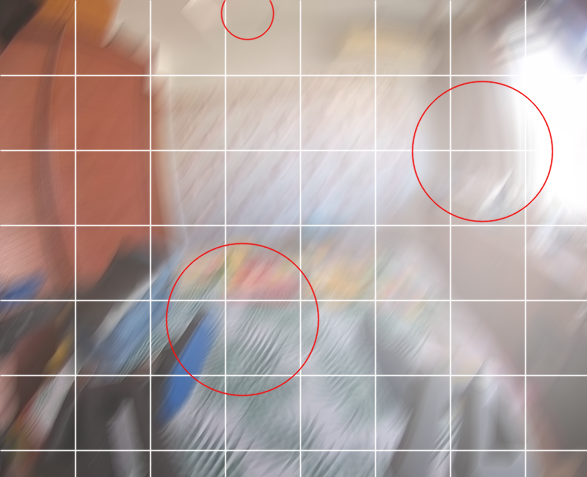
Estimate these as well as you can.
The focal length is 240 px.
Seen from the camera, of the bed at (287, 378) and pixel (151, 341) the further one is pixel (151, 341).
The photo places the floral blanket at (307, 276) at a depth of 115.1 centimeters.
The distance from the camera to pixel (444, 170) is 183.5 centimeters.
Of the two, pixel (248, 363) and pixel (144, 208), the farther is pixel (144, 208).
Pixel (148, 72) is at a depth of 102.1 centimeters.
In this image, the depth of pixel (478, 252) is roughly 117.4 centimeters.
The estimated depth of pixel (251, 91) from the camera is 184.7 centimeters.
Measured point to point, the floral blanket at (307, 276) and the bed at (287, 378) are 85.1 centimeters apart.
